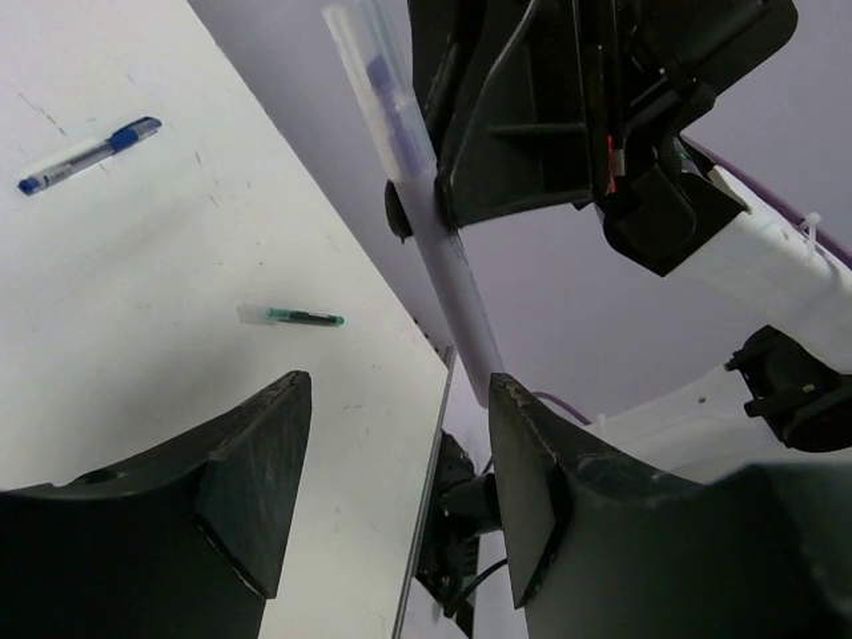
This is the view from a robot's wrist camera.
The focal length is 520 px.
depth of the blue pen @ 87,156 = 36.4 centimeters
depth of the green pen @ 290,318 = 49.6 centimeters
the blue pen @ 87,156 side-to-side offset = 22.8 centimeters to the left
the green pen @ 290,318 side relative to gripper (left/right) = Left
